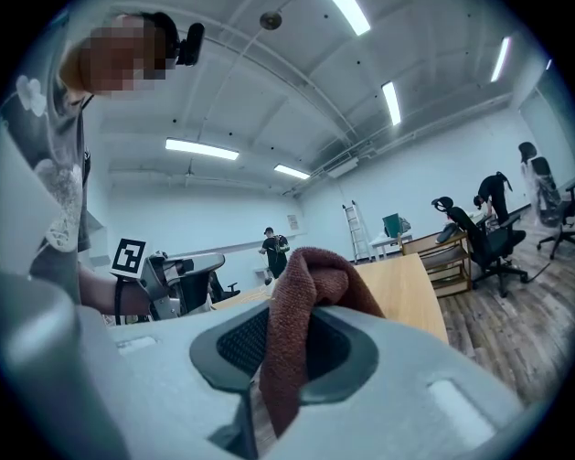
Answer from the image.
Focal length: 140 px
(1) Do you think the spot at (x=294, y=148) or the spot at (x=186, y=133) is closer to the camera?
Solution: The spot at (x=186, y=133)
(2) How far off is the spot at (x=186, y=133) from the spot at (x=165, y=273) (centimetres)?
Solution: Roughly 298 cm
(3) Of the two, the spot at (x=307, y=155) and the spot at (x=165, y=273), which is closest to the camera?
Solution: The spot at (x=165, y=273)
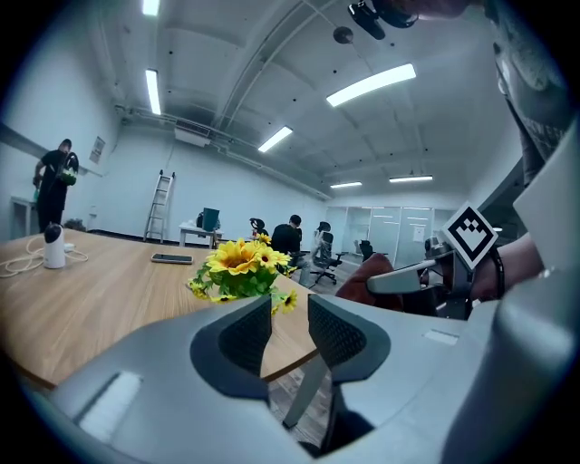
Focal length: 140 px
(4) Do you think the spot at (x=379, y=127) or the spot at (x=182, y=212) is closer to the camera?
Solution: The spot at (x=379, y=127)
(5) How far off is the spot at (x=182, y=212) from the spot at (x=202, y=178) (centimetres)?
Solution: Roughly 112 cm
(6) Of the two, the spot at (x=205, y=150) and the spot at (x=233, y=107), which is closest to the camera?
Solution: The spot at (x=233, y=107)
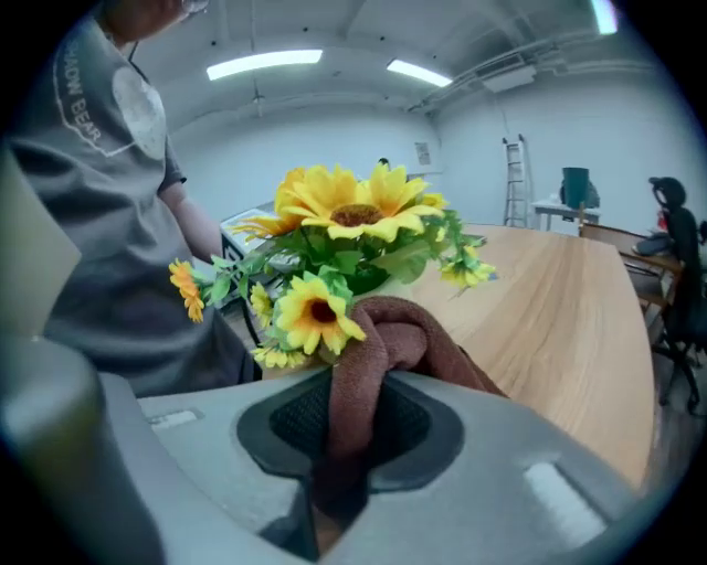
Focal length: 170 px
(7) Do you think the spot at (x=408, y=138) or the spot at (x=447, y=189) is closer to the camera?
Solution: The spot at (x=408, y=138)
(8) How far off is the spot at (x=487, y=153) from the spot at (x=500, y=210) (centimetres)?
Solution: Roughly 126 cm
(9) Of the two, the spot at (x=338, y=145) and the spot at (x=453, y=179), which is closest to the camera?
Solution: The spot at (x=338, y=145)
